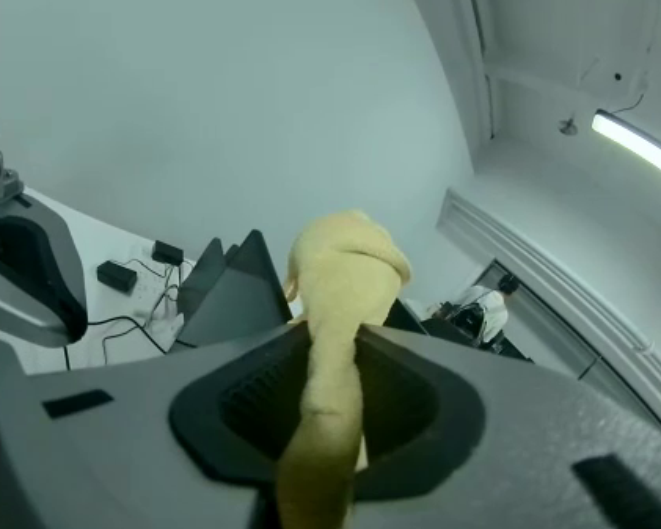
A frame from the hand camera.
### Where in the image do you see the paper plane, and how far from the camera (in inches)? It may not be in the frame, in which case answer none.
none

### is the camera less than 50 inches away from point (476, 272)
No.

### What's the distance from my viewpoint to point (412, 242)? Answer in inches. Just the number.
121.4

